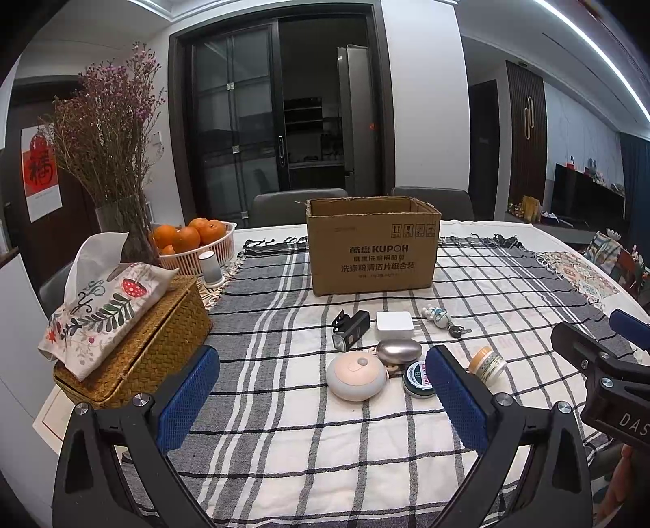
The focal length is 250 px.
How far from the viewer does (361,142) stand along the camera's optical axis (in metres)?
1.630

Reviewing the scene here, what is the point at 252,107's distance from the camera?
1.389 metres

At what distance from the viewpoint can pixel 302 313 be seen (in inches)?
16.45

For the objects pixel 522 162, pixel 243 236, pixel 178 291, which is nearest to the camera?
pixel 178 291

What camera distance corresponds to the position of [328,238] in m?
0.408

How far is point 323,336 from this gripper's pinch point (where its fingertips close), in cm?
24.0

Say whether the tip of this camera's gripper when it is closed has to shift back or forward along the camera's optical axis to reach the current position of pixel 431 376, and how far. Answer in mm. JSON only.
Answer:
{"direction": "back", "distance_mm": 30}

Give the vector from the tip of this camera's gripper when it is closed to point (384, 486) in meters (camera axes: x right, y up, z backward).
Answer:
(0.058, -0.162, -0.036)

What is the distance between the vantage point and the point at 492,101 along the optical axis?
199.6 centimetres

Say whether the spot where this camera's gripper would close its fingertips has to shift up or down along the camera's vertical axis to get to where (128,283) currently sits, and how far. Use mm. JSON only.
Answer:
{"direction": "up", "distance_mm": 25}

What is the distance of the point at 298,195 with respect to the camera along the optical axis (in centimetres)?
87.1

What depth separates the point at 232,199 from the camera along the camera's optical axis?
173.0 cm

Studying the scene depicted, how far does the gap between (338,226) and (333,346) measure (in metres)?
0.186

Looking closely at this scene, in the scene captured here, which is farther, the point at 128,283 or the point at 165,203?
the point at 165,203

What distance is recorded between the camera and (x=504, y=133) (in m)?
2.007

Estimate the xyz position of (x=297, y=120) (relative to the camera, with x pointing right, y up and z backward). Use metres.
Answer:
(-0.292, 1.842, -2.541)

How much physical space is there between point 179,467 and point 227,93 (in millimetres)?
1959

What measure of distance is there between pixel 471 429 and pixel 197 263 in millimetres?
603

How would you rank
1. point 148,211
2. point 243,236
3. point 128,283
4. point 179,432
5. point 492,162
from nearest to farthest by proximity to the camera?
1. point 179,432
2. point 128,283
3. point 243,236
4. point 148,211
5. point 492,162

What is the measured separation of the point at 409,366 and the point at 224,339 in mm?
276

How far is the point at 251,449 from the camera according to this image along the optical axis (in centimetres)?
21.0

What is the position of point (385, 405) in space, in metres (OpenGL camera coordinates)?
(0.072, -0.148, -0.253)

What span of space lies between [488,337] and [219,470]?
0.406 metres

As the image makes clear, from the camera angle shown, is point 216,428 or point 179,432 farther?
point 216,428

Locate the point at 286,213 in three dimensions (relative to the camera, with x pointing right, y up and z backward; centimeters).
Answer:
(-12.9, 22.9, -87.8)

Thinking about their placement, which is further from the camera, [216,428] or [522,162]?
[522,162]

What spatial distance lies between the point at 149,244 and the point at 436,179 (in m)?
1.705
